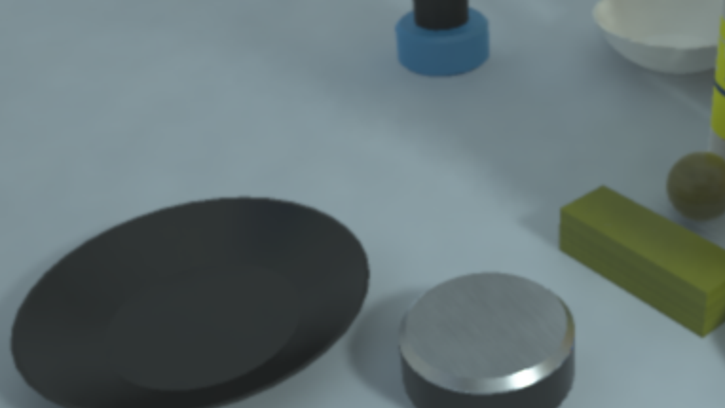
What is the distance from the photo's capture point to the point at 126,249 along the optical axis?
0.57 metres

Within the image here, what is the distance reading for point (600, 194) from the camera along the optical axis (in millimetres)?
542

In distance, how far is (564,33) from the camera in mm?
812

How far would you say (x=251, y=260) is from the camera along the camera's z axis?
57.0cm

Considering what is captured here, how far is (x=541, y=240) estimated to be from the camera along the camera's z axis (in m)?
0.56

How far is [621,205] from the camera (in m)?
0.53

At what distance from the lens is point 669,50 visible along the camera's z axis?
681 millimetres
